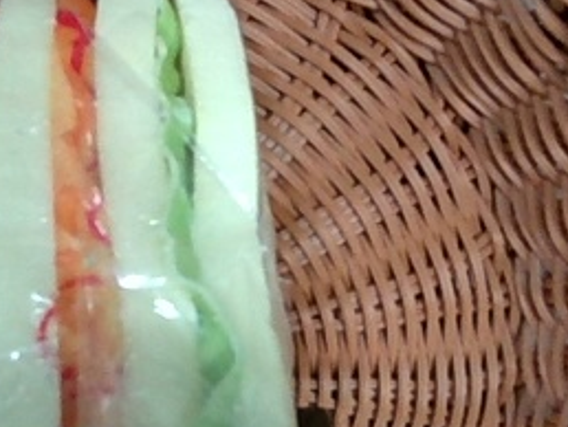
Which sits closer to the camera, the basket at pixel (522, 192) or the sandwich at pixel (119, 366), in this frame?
the sandwich

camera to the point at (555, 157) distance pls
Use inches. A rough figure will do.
~7 inches

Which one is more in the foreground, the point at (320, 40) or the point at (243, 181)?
the point at (243, 181)

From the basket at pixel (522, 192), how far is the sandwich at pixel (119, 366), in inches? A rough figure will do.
~4 inches

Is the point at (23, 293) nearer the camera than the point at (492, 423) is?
yes

